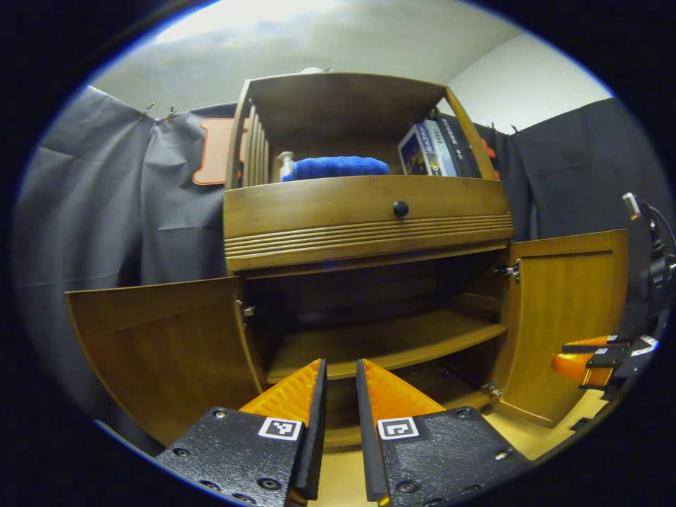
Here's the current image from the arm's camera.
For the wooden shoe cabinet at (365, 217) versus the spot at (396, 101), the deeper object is the spot at (396, 101).
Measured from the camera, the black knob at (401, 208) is 12.9 inches away.
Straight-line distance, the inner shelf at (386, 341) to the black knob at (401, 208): 13.0 inches.
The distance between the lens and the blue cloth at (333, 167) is 14.7 inches.
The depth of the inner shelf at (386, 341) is 18.1 inches.
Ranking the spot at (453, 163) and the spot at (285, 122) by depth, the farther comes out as the spot at (285, 122).
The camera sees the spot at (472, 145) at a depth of 16.4 inches.
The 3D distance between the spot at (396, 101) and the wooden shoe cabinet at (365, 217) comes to 22.0 inches.
